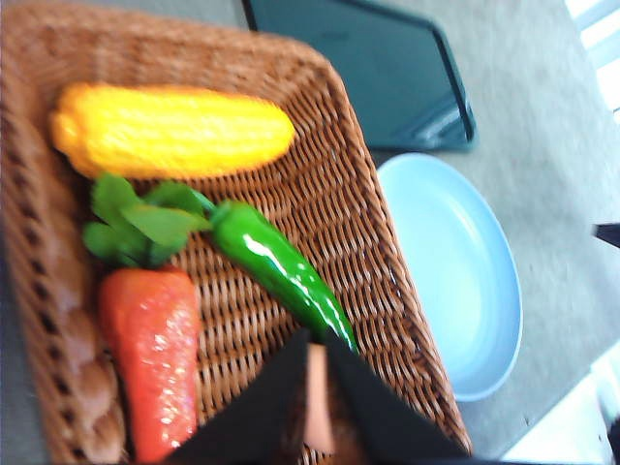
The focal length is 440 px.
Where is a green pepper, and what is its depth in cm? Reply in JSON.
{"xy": [242, 232], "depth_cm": 23.3}
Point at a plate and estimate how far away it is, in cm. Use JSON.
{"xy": [452, 241], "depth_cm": 42.1}
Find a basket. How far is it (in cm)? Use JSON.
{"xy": [320, 193], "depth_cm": 29.0}
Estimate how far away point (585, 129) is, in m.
0.738
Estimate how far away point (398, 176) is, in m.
0.392
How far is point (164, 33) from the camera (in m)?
0.220
